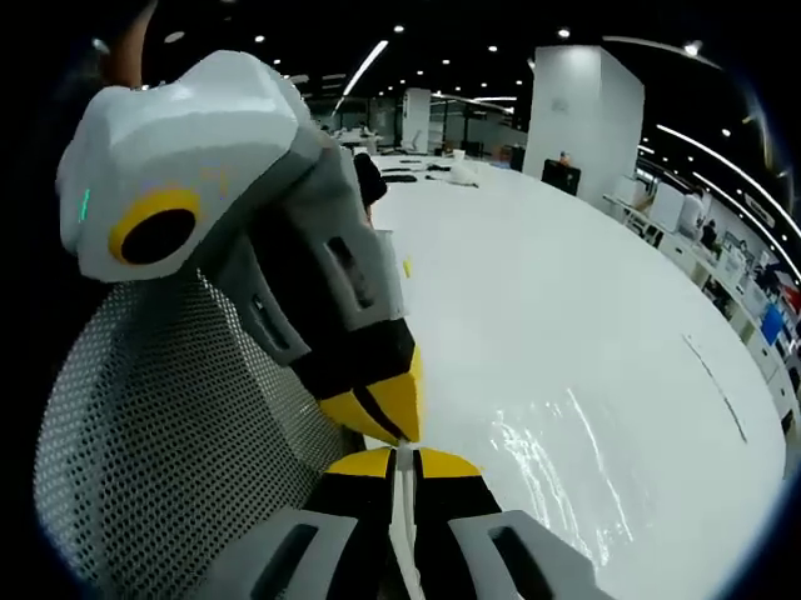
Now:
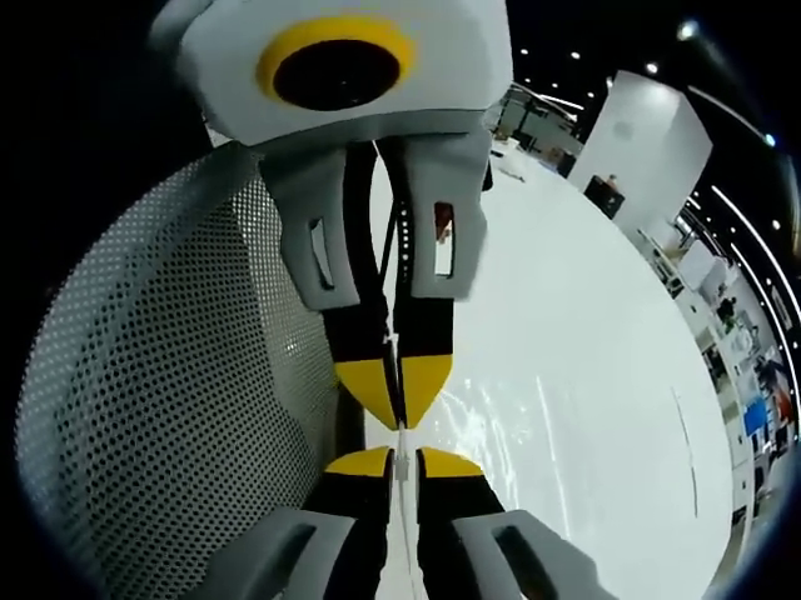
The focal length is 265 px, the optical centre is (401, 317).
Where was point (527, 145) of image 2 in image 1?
[478, 152]
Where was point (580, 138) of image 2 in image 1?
[521, 128]
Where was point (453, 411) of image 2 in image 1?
[455, 422]
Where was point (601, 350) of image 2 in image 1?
[594, 320]
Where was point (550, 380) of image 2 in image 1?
[548, 365]
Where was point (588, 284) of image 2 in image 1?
[565, 262]
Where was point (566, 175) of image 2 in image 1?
[520, 168]
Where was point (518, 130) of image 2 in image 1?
[465, 140]
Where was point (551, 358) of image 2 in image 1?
[544, 343]
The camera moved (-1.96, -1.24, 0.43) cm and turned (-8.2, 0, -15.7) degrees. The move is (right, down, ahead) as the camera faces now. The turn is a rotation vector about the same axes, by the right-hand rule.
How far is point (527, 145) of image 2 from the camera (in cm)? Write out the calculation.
Same point in image 1: (478, 152)
Lens distortion: too large to triangulate
Depth by eye ≈ 390.9 cm
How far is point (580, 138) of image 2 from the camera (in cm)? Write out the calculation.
Same point in image 1: (521, 128)
Lens distortion: too large to triangulate
Depth by eye ≈ 194.2 cm
